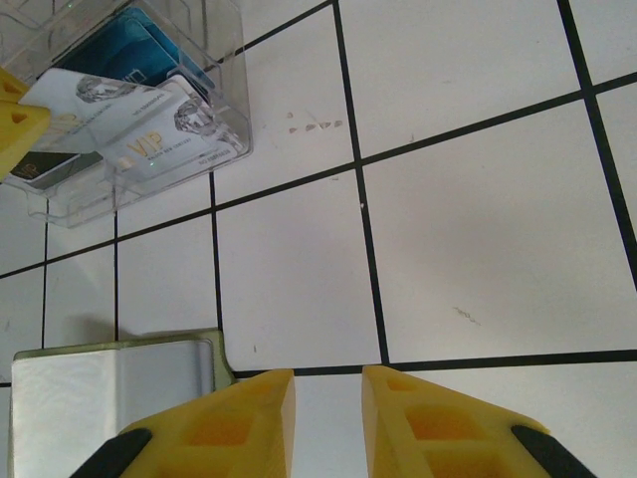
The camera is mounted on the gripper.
[INFO] gripper-frame offset to the white credit card seen at (x=184, y=133) (meters): left: 0.080, then up: 0.028, then forward: 0.163
